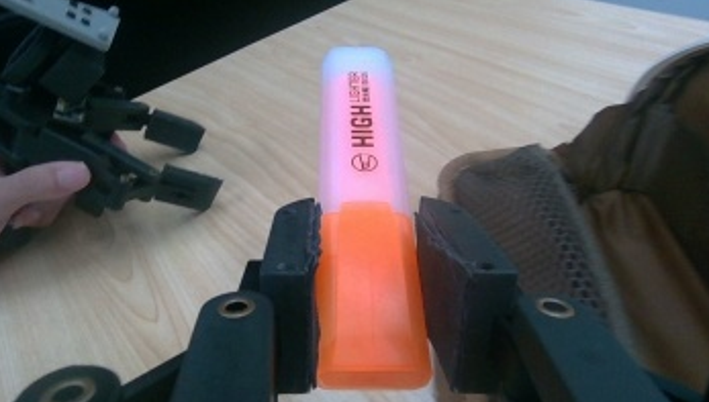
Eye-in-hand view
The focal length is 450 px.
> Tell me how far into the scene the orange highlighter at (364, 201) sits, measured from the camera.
Around 4.1 in.
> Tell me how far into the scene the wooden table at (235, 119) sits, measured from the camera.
Around 15.0 in.
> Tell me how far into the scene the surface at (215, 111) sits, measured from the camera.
Around 15.5 in.
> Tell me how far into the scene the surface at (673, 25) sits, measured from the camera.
Around 16.2 in.
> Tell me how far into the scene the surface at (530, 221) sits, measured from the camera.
Around 7.6 in.
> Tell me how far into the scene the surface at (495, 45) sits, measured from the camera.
Around 16.6 in.
